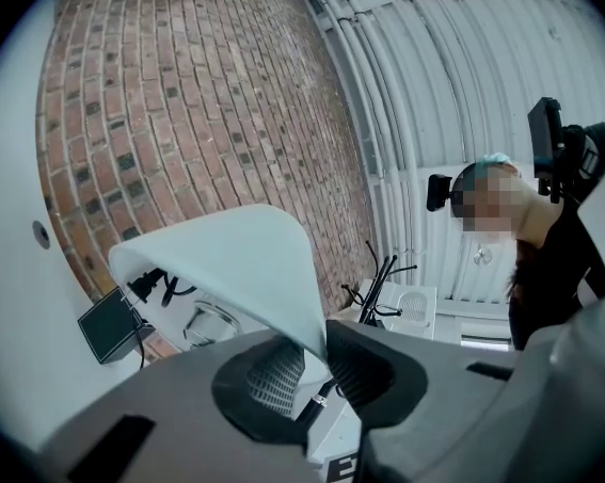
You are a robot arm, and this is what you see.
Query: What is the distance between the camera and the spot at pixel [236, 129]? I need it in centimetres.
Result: 47.8 cm
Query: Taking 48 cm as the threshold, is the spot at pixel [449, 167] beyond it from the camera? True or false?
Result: true
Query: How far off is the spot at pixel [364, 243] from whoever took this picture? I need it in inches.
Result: 54.0 in
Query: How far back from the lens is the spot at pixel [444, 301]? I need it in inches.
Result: 70.2 in
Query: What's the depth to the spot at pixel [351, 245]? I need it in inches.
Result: 45.8 in
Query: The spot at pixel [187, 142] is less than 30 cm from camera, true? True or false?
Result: false
